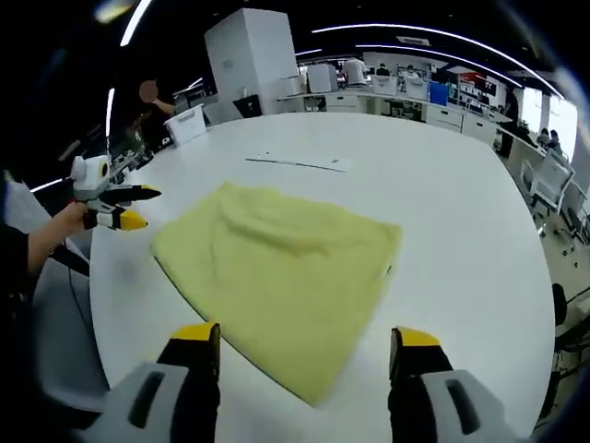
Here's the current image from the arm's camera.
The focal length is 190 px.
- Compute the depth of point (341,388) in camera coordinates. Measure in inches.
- approximately 5 in
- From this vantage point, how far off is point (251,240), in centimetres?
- approximately 25 cm
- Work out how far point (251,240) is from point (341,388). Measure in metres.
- approximately 0.20 m
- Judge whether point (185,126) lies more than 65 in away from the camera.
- no
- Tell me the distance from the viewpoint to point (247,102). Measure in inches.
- approximately 81 in
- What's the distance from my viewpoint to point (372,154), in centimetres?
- approximately 40 cm
